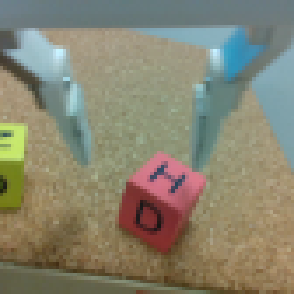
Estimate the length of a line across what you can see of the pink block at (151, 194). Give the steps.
Actual size: about 3.7 cm
Endpoints: (129, 179), (187, 218)
Size in the image = sqrt((187 - 129)^2 + (218 - 179)^2) = 70 px
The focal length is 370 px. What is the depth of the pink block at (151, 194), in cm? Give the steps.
Depth = focal length * actual size / size in the image = 370 * 3.7 / 70 = 19.6 cm
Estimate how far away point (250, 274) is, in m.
0.208
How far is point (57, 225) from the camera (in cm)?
20.6
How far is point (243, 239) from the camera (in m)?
0.228
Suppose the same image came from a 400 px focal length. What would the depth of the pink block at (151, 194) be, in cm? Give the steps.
Depth = focal length * actual size / size in the image = 400 * 3.7 / 70 = 21.1 cm
